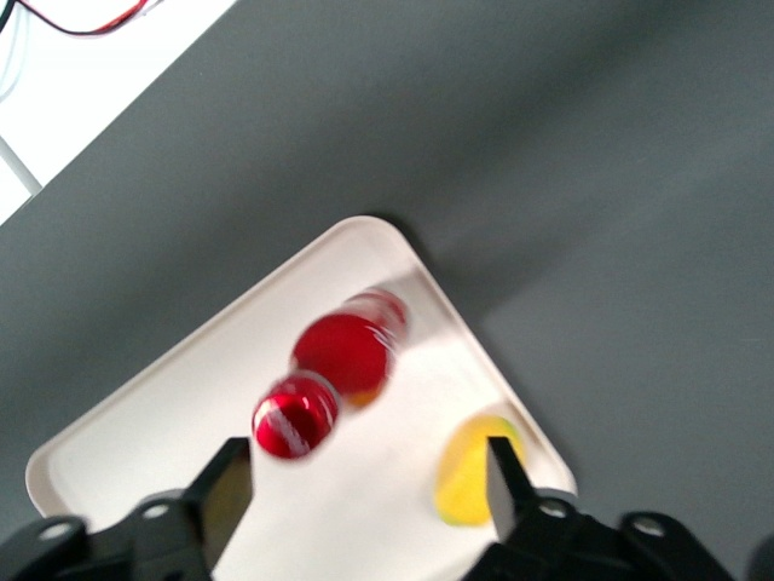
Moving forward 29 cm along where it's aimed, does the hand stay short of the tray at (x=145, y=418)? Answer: no
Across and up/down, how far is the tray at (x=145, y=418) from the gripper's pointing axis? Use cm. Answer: left: 18.2 cm, down: 7.1 cm
